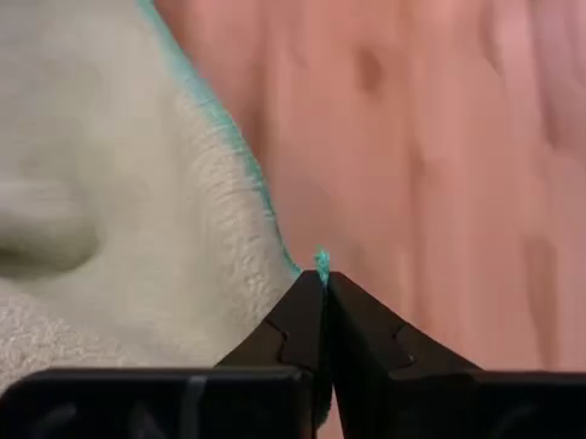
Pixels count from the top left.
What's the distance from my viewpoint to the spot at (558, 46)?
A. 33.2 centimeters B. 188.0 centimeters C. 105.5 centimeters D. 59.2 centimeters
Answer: A
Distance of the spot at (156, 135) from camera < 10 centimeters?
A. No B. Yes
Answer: A
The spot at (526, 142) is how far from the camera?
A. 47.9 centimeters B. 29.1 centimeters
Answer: B
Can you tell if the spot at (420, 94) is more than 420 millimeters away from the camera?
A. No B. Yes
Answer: A
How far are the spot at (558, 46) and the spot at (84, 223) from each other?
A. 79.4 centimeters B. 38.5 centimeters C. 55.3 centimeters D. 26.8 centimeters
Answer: B
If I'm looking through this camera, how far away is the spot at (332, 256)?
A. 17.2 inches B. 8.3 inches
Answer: B
